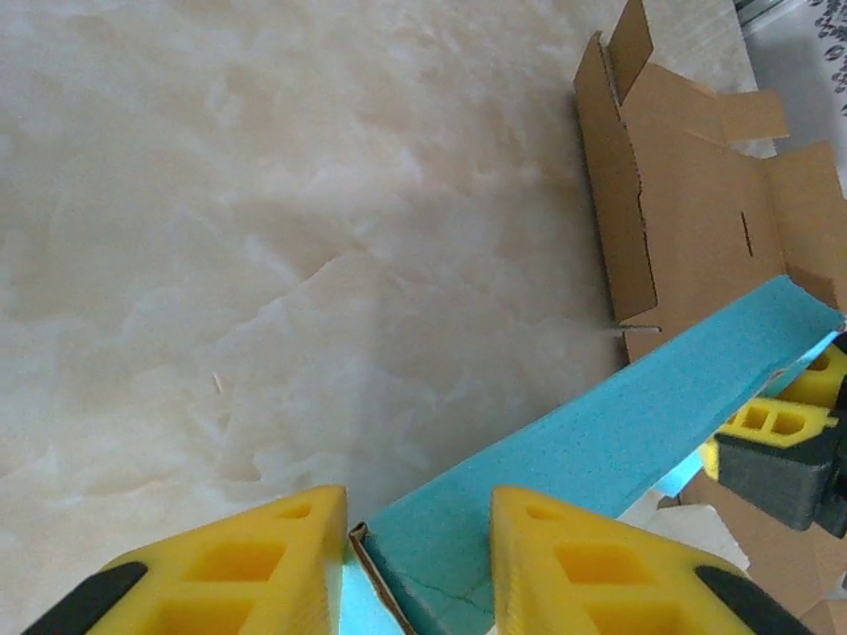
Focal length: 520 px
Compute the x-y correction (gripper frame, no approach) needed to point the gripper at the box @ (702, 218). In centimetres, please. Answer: Right: 20.9 centimetres, down: 2.7 centimetres.
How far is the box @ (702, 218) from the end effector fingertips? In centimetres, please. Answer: 37.3 centimetres.
